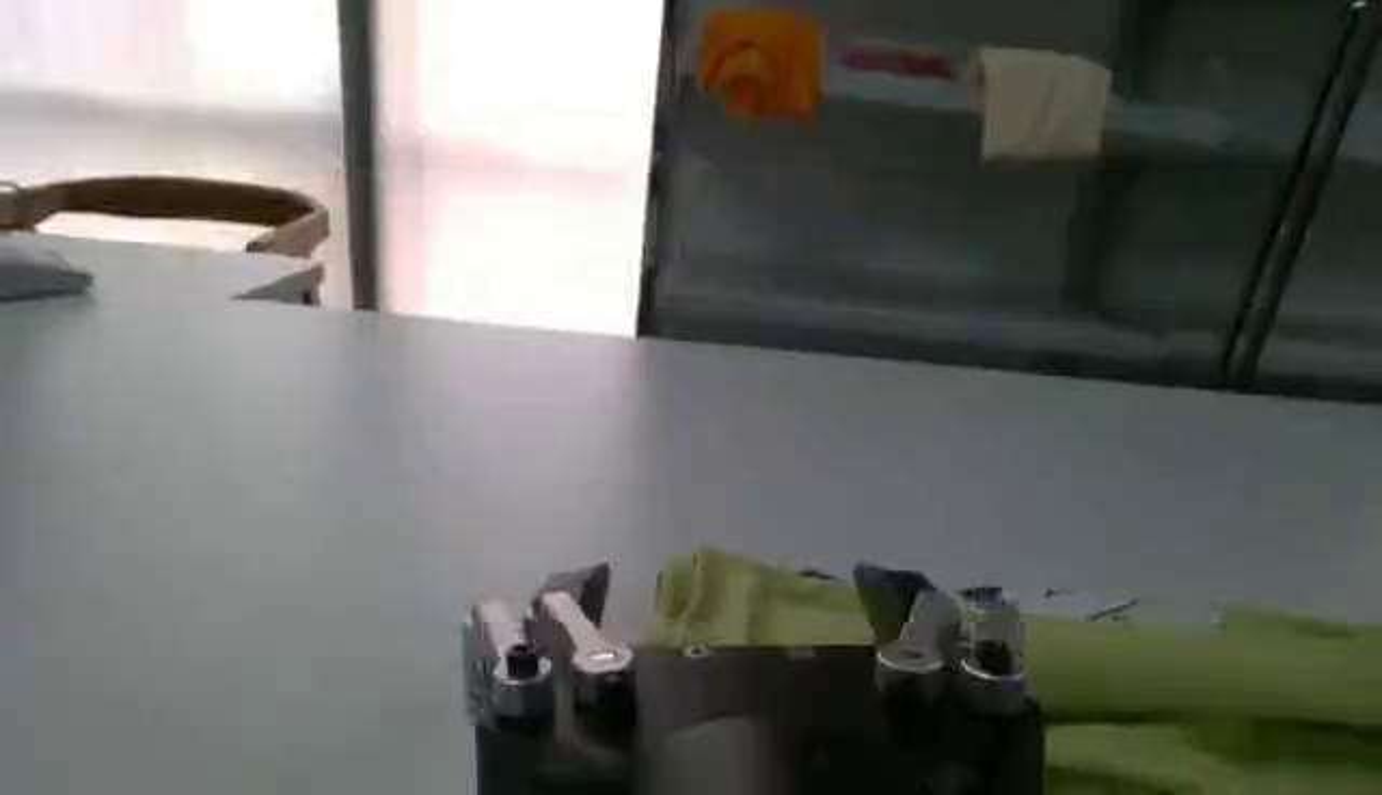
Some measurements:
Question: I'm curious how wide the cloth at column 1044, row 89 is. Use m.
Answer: 0.198

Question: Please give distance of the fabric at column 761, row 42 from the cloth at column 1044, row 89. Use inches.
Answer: 17.6

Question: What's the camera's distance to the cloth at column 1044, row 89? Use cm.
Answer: 109.2

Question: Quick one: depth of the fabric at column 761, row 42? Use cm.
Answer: 104.0

